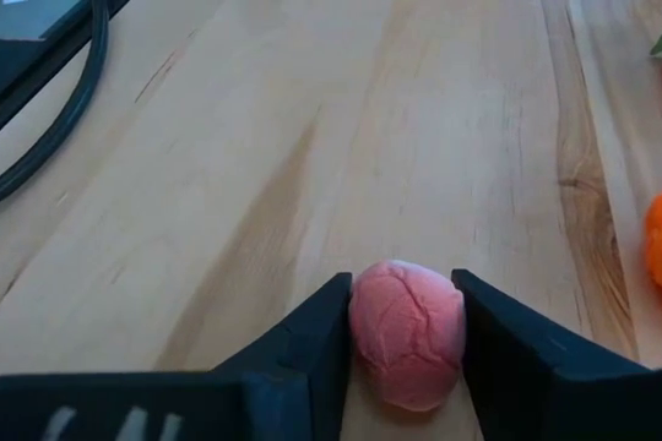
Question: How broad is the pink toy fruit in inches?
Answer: 0.9 inches

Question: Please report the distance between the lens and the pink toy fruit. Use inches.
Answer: 3.2 inches

